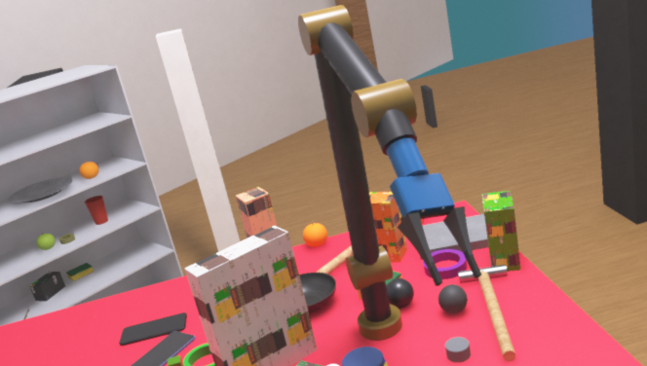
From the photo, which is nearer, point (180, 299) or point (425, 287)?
point (425, 287)

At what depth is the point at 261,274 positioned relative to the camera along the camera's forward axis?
131.2 centimetres

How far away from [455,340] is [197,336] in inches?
24.32

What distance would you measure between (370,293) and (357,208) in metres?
0.199

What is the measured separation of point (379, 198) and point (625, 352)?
2.245ft

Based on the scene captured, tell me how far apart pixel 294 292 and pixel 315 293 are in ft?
0.923

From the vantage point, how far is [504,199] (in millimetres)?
1544

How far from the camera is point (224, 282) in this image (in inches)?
49.87

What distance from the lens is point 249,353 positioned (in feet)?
4.363

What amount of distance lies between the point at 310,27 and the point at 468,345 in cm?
67.1

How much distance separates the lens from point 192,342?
156.2 cm

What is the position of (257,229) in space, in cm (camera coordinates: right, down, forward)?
(-17.0, 12.0, 174.9)

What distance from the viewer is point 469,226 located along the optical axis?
1752mm

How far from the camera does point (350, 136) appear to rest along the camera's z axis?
124.7 cm

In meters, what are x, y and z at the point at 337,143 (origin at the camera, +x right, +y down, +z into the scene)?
(0.027, -0.074, 1.255)

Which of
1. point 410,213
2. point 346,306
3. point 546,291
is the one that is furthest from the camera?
point 346,306

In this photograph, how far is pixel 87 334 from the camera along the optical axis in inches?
66.96

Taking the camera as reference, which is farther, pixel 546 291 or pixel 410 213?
pixel 546 291

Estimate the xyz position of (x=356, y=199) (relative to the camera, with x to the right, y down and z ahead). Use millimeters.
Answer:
(64, 31, 1300)

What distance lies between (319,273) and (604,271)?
1.489 meters

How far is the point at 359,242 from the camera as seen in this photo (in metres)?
1.343

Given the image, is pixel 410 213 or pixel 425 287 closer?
pixel 410 213

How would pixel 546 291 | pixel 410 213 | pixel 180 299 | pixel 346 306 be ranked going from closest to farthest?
pixel 410 213 < pixel 546 291 < pixel 346 306 < pixel 180 299
